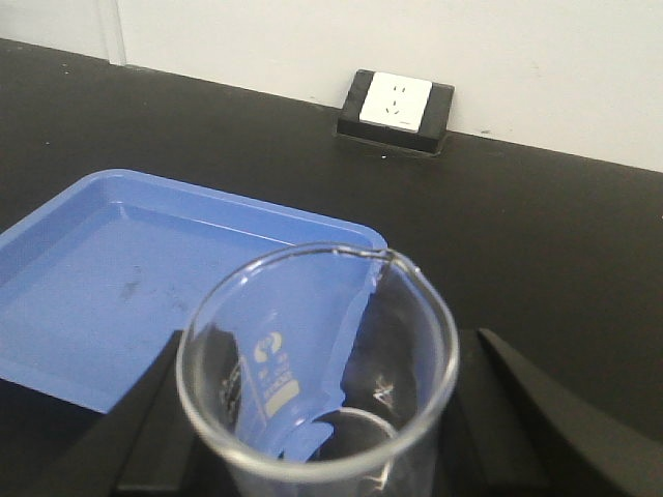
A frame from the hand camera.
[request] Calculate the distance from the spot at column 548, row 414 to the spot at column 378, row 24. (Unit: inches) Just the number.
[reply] 28.8
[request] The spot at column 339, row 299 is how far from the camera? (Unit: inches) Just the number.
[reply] 4.9
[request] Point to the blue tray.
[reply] column 115, row 281
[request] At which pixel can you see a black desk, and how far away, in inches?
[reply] column 539, row 238, 22.2 inches
